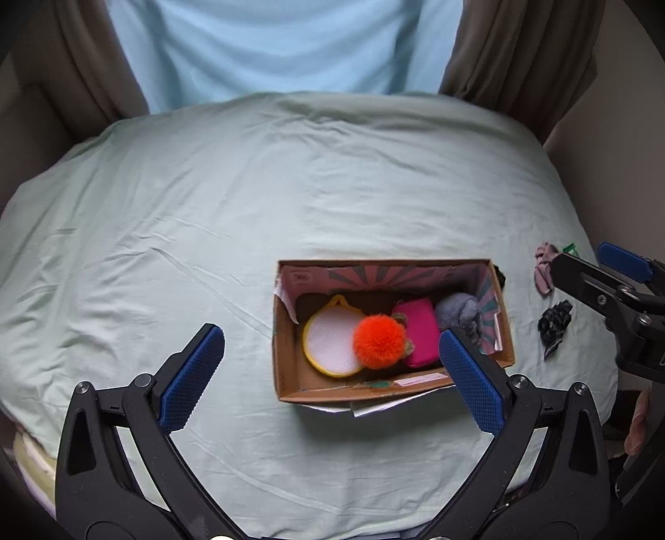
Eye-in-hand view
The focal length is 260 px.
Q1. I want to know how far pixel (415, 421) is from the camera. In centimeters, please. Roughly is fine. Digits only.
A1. 31

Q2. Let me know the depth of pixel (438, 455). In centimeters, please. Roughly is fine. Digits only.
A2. 28

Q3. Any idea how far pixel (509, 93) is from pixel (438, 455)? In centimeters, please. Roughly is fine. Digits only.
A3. 110

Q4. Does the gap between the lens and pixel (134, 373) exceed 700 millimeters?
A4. no

